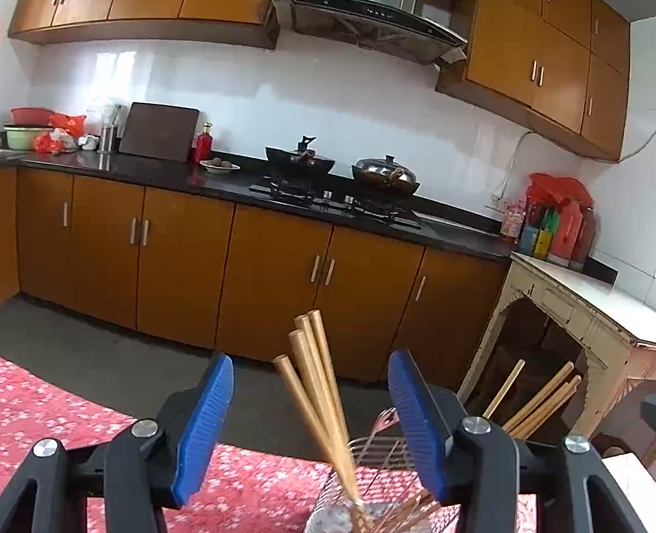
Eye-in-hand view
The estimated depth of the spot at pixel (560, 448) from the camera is 6 centimeters.
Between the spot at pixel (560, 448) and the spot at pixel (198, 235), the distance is 138 centimeters.
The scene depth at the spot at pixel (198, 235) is 132 centimeters.
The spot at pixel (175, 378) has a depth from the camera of 131 centimeters.
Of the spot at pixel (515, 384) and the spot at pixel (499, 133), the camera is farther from the spot at pixel (499, 133).
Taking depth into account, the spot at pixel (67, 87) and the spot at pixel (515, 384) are 280 centimeters apart.
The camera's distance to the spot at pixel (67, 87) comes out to 155 centimeters.
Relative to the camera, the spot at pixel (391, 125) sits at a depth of 176 centimeters.
